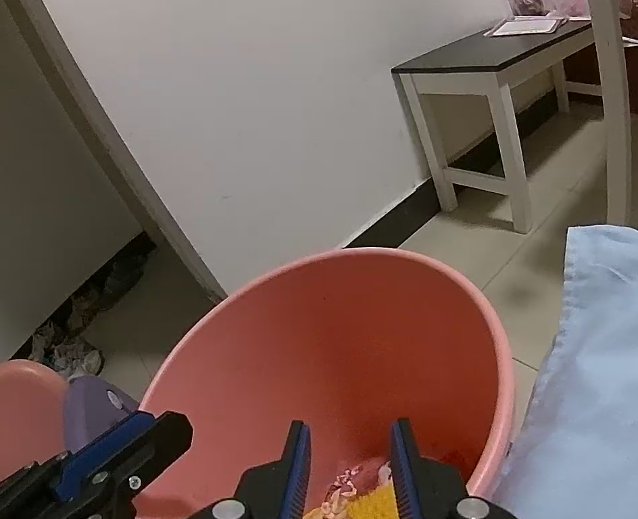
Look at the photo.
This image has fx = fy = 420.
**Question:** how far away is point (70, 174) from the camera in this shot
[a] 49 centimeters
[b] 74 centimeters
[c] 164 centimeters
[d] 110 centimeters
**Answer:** c

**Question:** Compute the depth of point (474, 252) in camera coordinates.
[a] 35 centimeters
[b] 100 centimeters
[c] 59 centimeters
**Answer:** b

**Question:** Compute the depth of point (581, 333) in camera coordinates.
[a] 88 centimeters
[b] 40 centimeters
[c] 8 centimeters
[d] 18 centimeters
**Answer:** d

